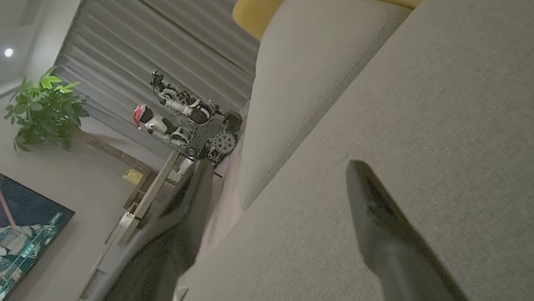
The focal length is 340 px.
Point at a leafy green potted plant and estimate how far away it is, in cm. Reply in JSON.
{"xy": [45, 107], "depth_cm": 328.9}
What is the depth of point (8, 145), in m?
3.146
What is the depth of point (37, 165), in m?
3.176
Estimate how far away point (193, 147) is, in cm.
345.0
